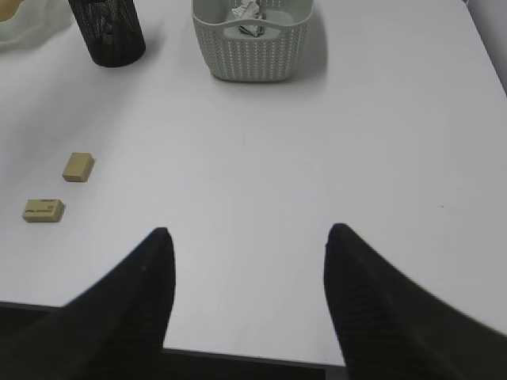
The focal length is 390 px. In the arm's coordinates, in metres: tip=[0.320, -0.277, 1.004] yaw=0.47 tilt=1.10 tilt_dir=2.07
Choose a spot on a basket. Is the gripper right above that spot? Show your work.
Basket: at (238, 57)
Where the gripper would land: below the image
Gap right in the image ≈ -0.016 m
Gap up in the image ≈ 0.351 m
Image right, in the arm's axes = (cos(yaw), sin(yaw)) = (cos(0.47), sin(0.47)) = (0.892, 0.453)
Image up, in the arm's axes = (-sin(yaw), cos(yaw)) = (-0.453, 0.892)
Move = gap right × image right + gap up × image up = -0.016 × (0.892, 0.453) + 0.351 × (-0.453, 0.892) = (-0.173, 0.306) m
Goal = tip + move = (0.320, -0.277) + (-0.173, 0.306) = (0.147, 0.029) m
Length of the move = √((-0.173)² + 0.306²) = 0.352 m
Lined up (within 0.02 m)? 0.352 ≥ 0.02, so no
